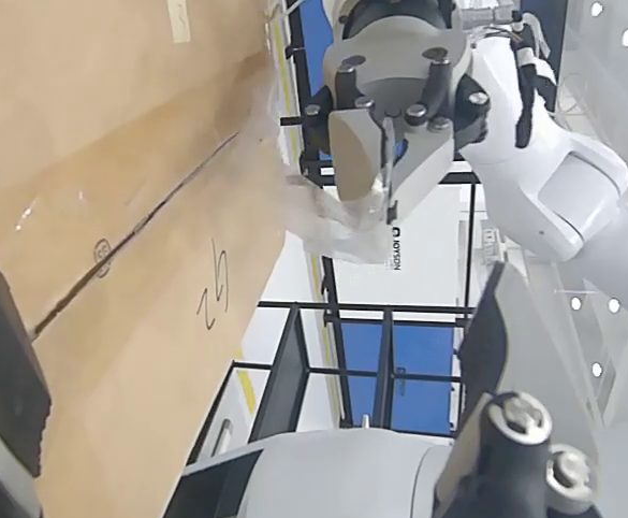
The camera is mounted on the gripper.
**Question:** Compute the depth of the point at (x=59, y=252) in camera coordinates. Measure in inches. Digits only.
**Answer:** 5.7

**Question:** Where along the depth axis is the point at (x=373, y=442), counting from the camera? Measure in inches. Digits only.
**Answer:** 23.2

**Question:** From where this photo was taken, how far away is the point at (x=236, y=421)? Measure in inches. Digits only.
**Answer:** 94.3

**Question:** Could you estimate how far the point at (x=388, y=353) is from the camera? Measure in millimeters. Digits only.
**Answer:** 1781

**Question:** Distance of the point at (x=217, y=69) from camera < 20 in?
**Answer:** Yes.

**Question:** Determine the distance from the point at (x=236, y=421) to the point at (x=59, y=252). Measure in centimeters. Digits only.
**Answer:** 239.6

